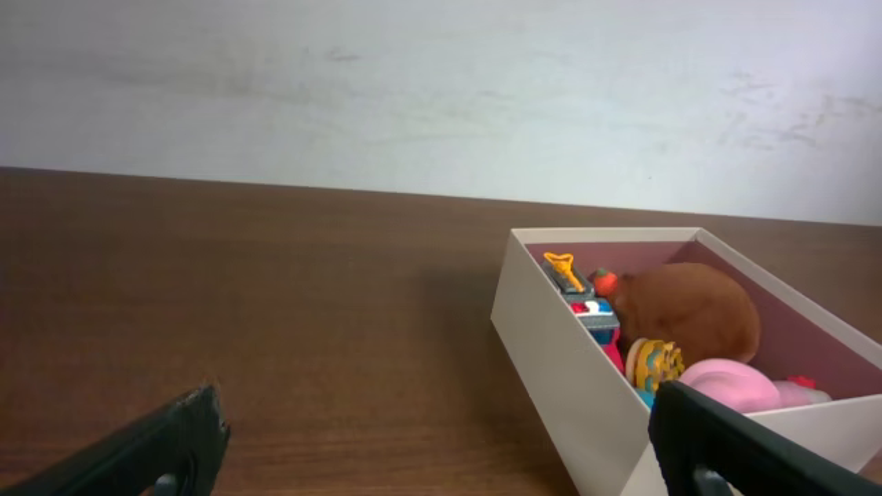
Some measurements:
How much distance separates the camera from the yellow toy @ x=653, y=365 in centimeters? 31
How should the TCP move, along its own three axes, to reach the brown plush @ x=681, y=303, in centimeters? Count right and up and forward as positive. 18, -11, 21
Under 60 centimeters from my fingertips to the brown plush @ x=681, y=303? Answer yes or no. yes
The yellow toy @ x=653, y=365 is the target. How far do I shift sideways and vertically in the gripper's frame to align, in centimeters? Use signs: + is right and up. 15, -14
